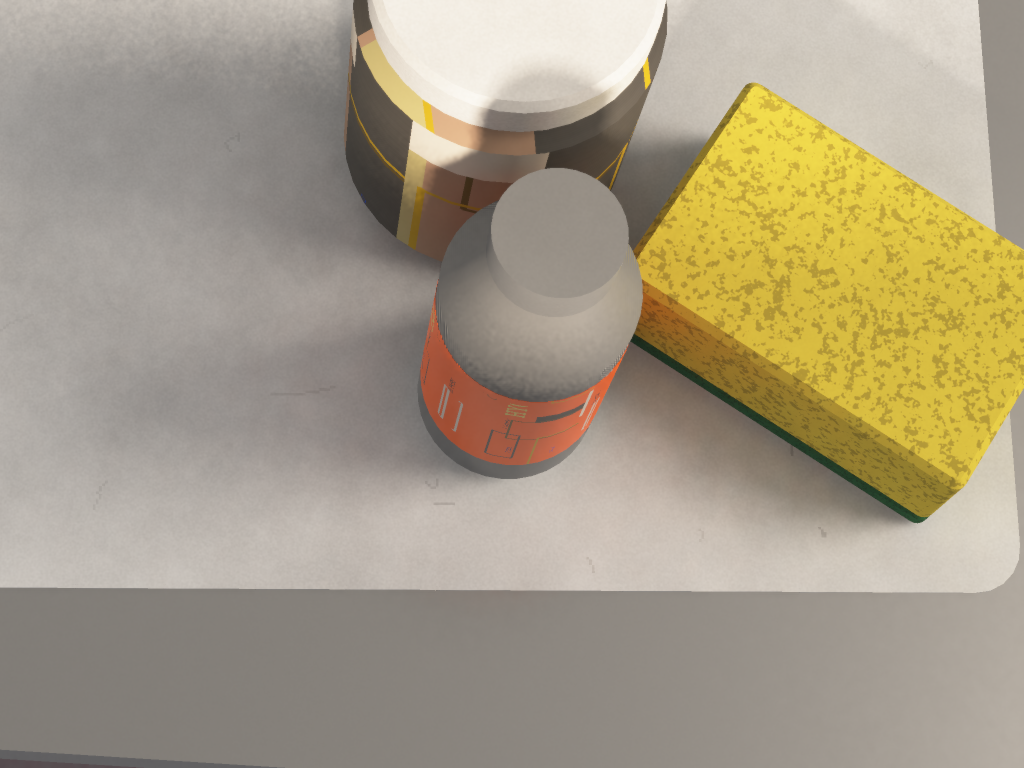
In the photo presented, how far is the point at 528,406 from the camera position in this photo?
0.55 m

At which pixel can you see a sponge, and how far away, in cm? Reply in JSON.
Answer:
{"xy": [836, 304], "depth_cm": 59.6}

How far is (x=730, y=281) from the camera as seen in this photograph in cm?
59.5

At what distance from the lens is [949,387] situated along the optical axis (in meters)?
0.59

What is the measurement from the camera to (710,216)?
0.60 m

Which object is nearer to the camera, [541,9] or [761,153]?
[541,9]

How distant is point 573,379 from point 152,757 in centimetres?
15.1

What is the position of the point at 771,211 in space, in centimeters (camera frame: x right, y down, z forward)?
(6.7, -4.4, 60.1)

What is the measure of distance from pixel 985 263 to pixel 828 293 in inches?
1.68

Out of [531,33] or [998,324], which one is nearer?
[531,33]

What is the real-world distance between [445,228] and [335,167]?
0.05 meters

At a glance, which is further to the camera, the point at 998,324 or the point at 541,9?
the point at 998,324

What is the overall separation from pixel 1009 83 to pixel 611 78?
17.5 cm

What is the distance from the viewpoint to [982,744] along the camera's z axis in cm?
60.9

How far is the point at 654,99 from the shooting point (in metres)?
0.65

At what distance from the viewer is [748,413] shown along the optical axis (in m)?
0.62

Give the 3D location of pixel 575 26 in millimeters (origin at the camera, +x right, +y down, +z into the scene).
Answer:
(15, -82, 538)

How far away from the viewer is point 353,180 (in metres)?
0.63
